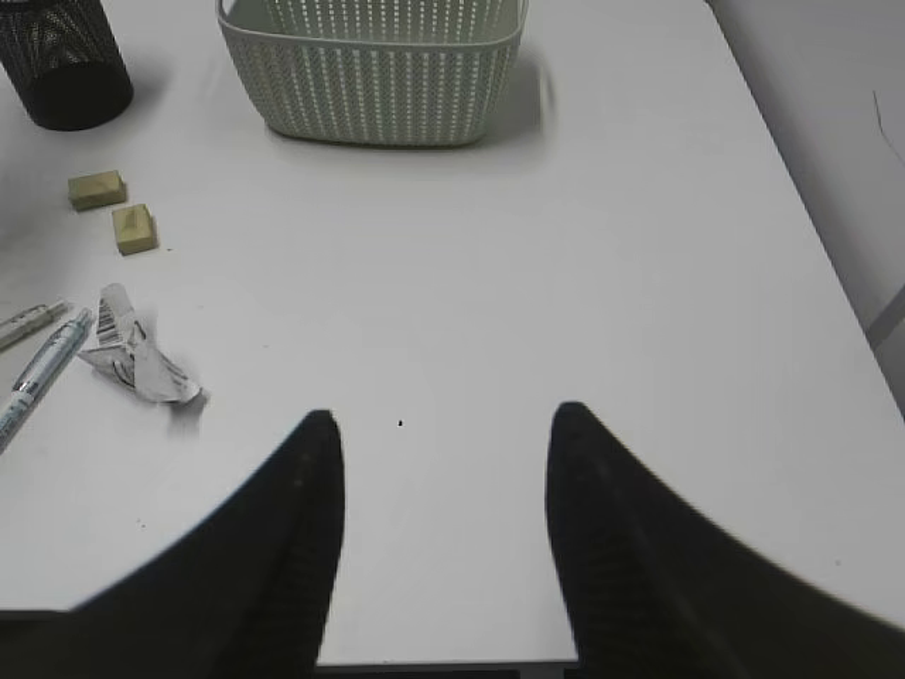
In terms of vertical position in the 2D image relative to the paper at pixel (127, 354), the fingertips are further down.
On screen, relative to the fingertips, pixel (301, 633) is lower.
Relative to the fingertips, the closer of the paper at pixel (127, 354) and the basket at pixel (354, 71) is the paper.
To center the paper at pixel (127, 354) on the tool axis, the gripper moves 6.9 inches left and 4.4 inches down.
